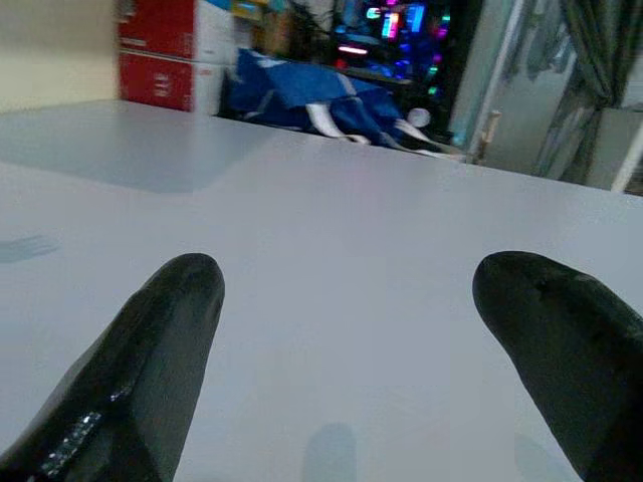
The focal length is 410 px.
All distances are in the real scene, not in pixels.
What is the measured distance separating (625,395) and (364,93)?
0.883 meters

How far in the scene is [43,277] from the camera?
0.250m

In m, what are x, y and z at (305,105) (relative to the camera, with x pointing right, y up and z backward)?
(-0.036, 0.274, -0.835)

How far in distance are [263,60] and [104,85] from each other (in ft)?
1.021

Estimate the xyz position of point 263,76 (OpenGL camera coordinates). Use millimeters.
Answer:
(-124, 337, -840)

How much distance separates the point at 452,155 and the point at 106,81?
0.698 metres

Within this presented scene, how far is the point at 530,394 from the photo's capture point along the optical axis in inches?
3.42

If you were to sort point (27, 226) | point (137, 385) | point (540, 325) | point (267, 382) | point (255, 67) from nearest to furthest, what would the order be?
point (137, 385)
point (540, 325)
point (267, 382)
point (27, 226)
point (255, 67)

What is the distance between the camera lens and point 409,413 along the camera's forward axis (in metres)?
0.205

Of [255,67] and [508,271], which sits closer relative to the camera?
[508,271]

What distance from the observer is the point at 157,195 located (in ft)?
1.267

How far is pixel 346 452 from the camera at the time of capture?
0.181 metres

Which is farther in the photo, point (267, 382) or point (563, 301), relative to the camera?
point (267, 382)

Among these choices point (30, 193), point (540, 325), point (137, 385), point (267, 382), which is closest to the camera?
point (137, 385)

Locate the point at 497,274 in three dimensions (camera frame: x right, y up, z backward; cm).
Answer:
(4.0, -0.8, -9.3)

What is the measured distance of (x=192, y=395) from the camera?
8.4cm

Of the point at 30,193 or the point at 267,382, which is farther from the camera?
the point at 30,193

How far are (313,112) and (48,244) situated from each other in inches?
25.25

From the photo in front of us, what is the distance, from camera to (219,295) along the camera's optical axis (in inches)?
4.04

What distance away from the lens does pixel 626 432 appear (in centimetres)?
6.4

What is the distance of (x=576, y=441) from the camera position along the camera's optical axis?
0.242 ft

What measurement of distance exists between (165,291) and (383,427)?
15.5 centimetres
